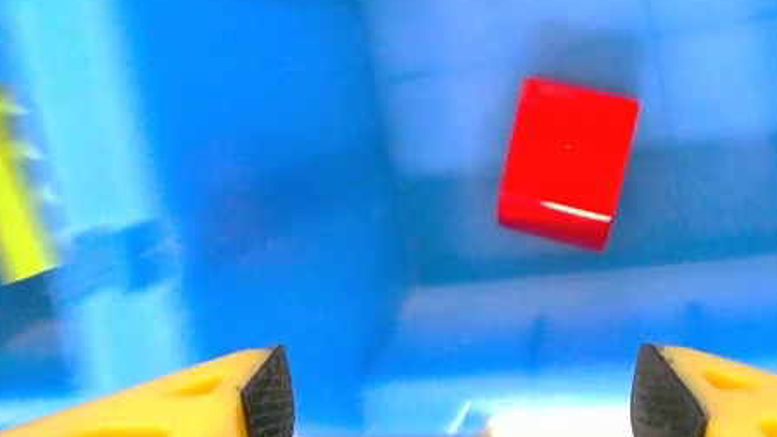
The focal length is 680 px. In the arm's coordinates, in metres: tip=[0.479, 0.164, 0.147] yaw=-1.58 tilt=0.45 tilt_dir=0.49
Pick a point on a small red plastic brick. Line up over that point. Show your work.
Small red plastic brick: at (568, 164)
Where the gripper would land: (539, 230)
Gap right in the picture ~ 0.009 m
Gap up in the picture ~ 0.019 m
Picture right, in the arm's axes = (cos(yaw), sin(yaw)) = (cos(-1.58), sin(-1.58)) = (-0.009, -1.000)
Picture up, in the arm's axes = (-sin(yaw), cos(yaw)) = (1.000, -0.009)
Move = gap right * picture right + gap up * picture up = 0.009 * (-0.009, -1.000) + 0.019 * (1.000, -0.009) = (0.019, -0.009) m
New position = tip + move = (0.479, 0.164) + (0.019, -0.009) = (0.498, 0.155) m
Length of the move = sqrt(0.019**2 + (-0.009)**2) = 0.021 m
Lined up to begin with (within 0.02 m)? 0.021 >= 0.02, so no
